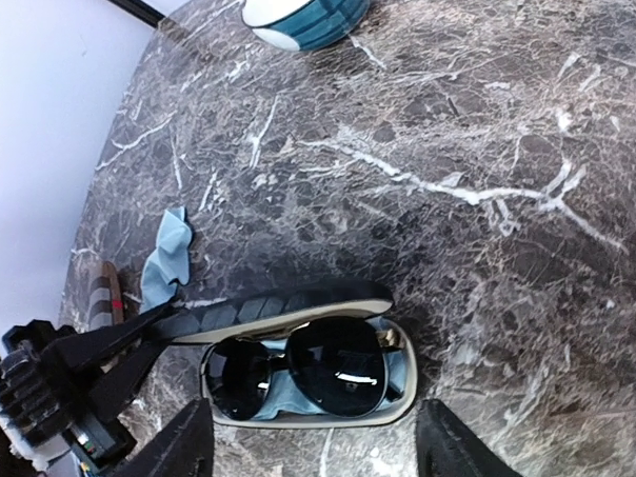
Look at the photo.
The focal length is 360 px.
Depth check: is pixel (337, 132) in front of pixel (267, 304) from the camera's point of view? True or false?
False
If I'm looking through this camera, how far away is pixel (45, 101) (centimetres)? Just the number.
52.4
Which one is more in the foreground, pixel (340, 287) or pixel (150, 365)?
pixel (340, 287)
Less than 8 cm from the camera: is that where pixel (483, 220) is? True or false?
False
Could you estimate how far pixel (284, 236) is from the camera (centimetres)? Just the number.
25.8
